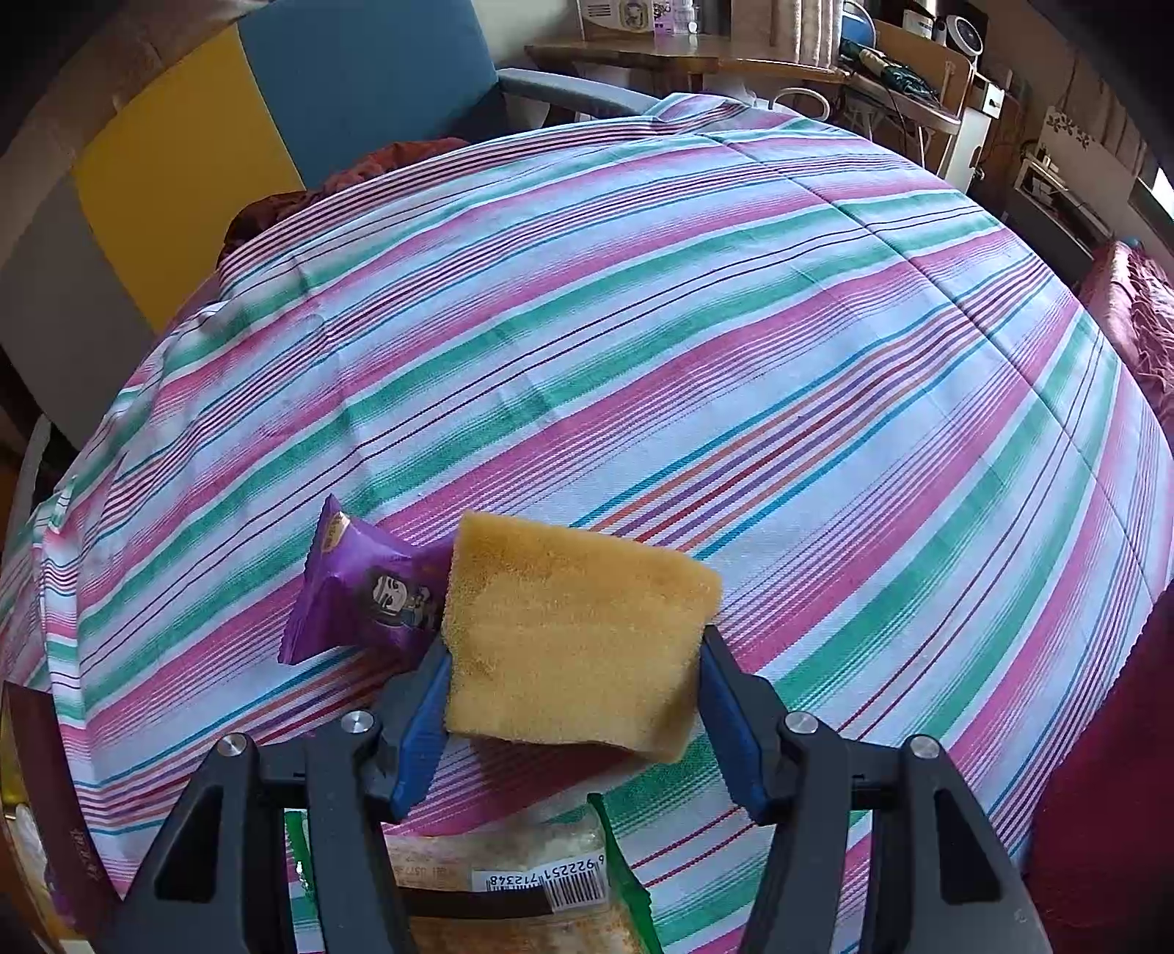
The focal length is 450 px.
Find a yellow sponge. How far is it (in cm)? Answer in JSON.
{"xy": [572, 634], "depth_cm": 10.3}
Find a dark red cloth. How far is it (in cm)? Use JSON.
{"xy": [263, 213], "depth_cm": 33.8}
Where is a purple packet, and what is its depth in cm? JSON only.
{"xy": [373, 588], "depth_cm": 12.1}
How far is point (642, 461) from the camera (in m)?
0.15
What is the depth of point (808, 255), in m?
0.20
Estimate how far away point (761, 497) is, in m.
0.14
